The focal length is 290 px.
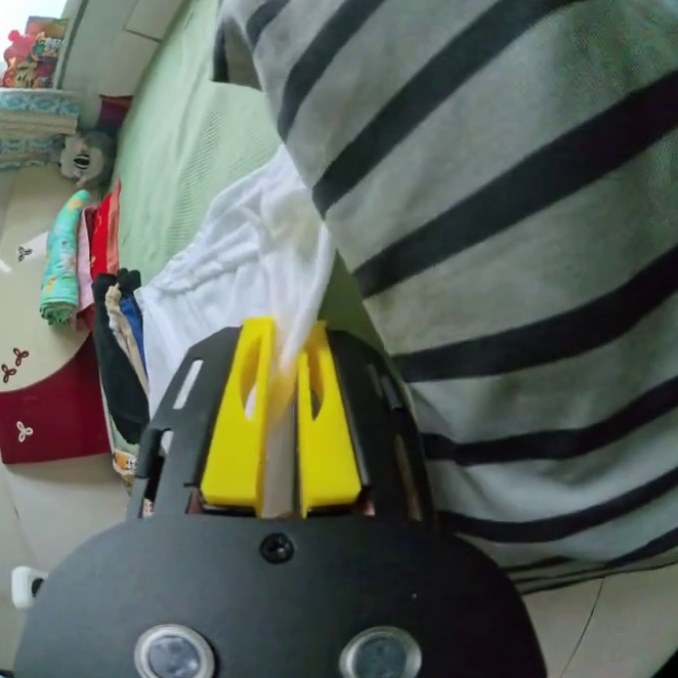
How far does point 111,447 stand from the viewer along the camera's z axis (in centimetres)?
93.4

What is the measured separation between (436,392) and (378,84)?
10.1 cm

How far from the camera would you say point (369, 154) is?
81 mm

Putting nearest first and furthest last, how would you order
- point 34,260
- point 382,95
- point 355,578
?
point 355,578 → point 382,95 → point 34,260

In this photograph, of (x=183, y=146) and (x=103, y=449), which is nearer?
(x=183, y=146)

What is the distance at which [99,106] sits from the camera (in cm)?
79.1

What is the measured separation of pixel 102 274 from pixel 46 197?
121.6 cm

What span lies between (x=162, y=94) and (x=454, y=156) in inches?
36.71

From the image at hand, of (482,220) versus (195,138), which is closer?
(482,220)

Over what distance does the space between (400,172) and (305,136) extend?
0.133ft

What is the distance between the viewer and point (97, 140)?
89.2cm

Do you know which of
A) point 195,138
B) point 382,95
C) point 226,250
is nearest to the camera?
point 382,95

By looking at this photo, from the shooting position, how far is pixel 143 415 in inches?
19.78

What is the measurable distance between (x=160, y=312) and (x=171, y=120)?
1.423ft

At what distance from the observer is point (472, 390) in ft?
0.289

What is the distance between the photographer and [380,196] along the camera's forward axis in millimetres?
86

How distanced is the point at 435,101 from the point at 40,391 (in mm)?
1470

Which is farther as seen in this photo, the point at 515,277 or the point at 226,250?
the point at 226,250

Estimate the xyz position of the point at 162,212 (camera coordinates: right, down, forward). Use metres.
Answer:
(-0.329, -0.243, 0.443)

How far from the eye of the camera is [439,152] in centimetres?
6.8

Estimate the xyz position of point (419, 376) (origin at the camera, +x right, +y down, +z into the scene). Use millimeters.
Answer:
(30, 13, 103)

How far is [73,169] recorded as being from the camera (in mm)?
891

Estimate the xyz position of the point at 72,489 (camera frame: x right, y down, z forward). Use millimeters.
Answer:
(-1107, 674, 773)
